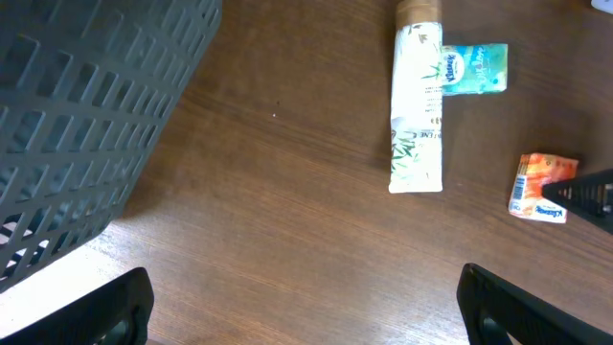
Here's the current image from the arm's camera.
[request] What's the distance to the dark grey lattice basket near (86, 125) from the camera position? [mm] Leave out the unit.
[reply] 224
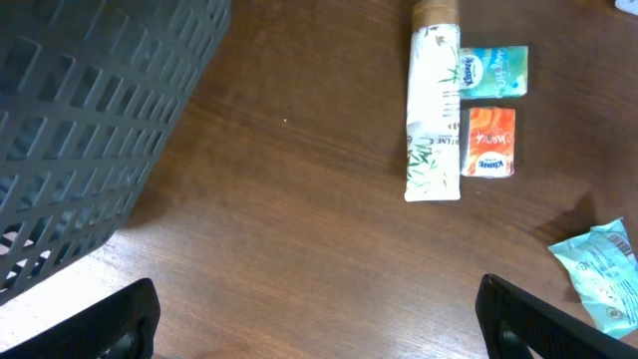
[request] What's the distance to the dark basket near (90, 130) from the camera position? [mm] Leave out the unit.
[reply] 223
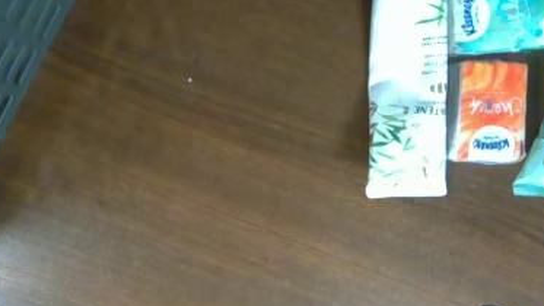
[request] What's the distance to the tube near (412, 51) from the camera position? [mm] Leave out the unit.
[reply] 344
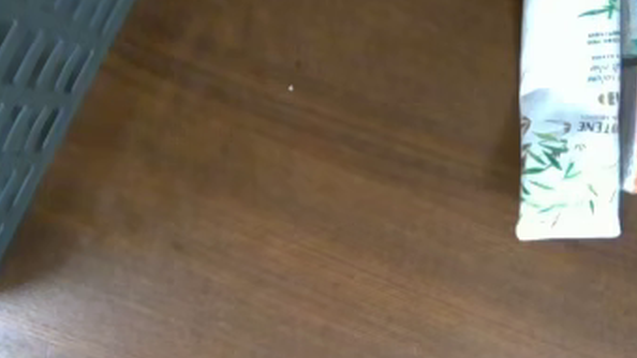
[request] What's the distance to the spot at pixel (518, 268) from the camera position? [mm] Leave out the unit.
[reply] 373
